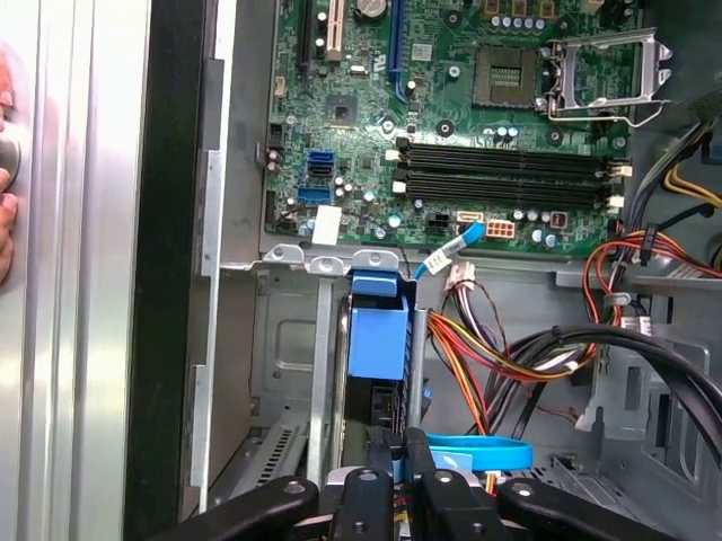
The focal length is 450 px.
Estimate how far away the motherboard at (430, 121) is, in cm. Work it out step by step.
True size ≈ 24.4 cm
Edge pixels: (270, 115), (629, 129)
Size in the image = √((629 - 270)² + (129 - 115)²) = 359 px
Distance from the camera = focal length · true size / size in the image = 450 · 24.4 / 359 = 30.6 cm
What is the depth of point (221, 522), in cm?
8.9
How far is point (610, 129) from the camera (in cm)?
30.0
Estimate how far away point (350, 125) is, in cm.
30.5
